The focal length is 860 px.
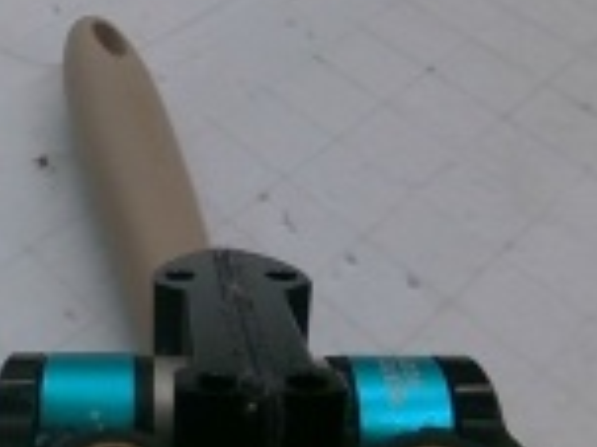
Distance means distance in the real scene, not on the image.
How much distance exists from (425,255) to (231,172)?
0.049 meters

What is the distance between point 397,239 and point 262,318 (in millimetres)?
125

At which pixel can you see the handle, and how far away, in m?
(132, 140), 0.190 m

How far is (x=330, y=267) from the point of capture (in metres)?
0.195

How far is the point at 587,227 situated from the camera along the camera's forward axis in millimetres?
216

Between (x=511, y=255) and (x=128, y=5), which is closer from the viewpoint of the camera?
(x=511, y=255)

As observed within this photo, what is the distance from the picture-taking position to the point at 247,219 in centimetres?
20.0

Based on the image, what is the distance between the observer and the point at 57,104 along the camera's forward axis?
0.213m

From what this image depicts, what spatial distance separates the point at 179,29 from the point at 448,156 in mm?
80

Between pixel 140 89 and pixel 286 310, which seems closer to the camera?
pixel 286 310

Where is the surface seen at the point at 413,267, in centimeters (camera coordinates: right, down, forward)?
(2.4, 1.0, 19.9)

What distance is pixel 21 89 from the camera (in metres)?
0.214

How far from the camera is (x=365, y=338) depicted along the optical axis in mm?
185

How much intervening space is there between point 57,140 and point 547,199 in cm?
11.9

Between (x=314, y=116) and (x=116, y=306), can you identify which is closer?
(x=116, y=306)

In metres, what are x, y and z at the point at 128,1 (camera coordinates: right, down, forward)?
(-0.048, -0.063, 0.243)

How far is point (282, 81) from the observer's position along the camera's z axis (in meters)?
0.232

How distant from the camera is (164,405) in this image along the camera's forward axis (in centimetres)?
7.3
